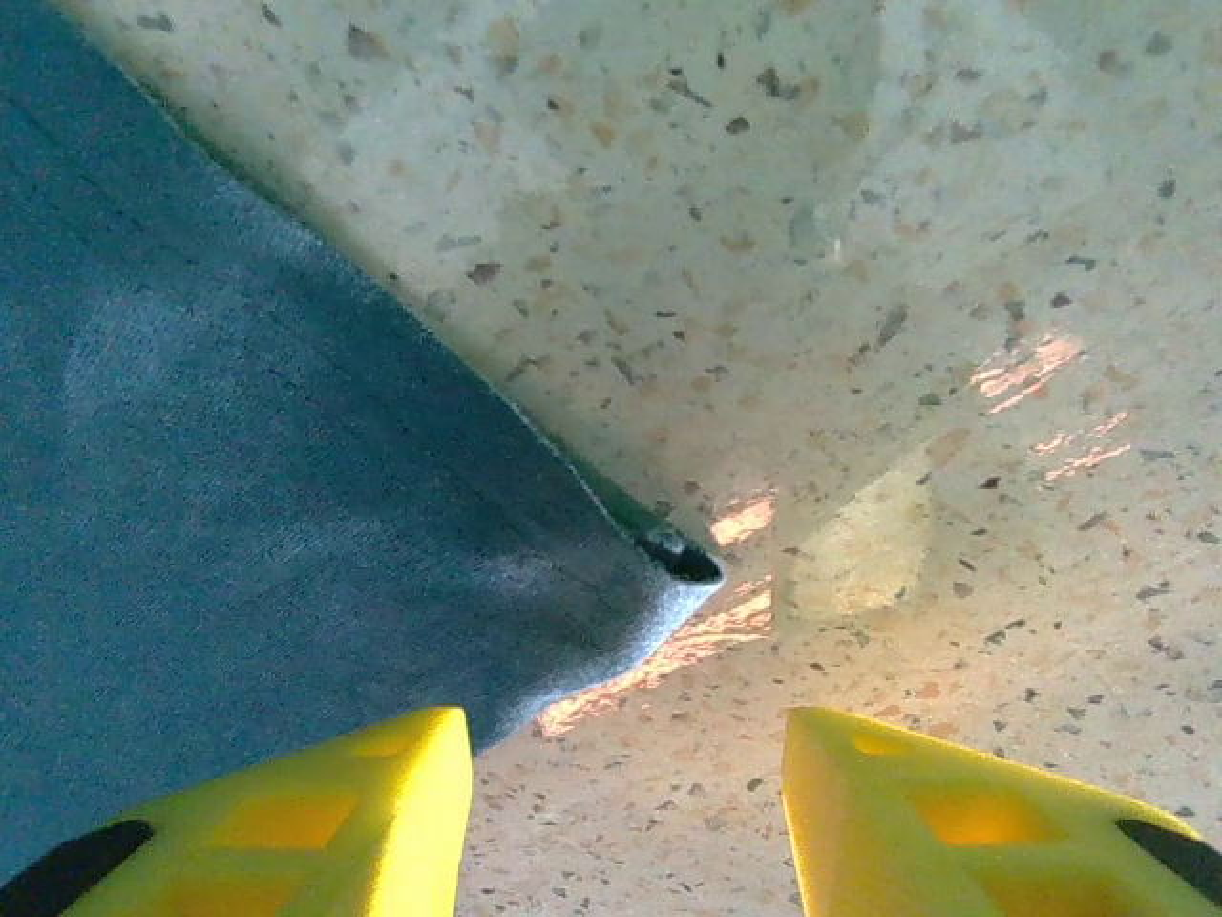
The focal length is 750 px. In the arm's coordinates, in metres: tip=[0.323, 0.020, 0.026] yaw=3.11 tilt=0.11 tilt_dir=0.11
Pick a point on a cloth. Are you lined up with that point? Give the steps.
Cloth: pixel (287, 533)
Spot straight below the gripper: (632, 686)
Gap right in the picture ≈ -0.045 m
Gap up in the picture ≈ 0.023 m
Picture right, in the arm's axes = (cos(yaw), sin(yaw)) = (cos(3.11), sin(3.11)) = (-1.000, 0.032)
Picture up, in the arm's axes = (-sin(yaw), cos(yaw)) = (-0.032, -1.000)
Move = gap right · picture right + gap up · picture up = -0.045 · (-1.000, 0.032) + 0.023 · (-0.032, -1.000) = (0.044, -0.024) m
New position = tip + move = (0.323, 0.020) + (0.044, -0.024) = (0.367, -0.004) m
Length of the move = √(0.044² + (-0.024)²) = 0.050 m
Lined up (within 0.02 m)? 0.050 ≥ 0.02, so no
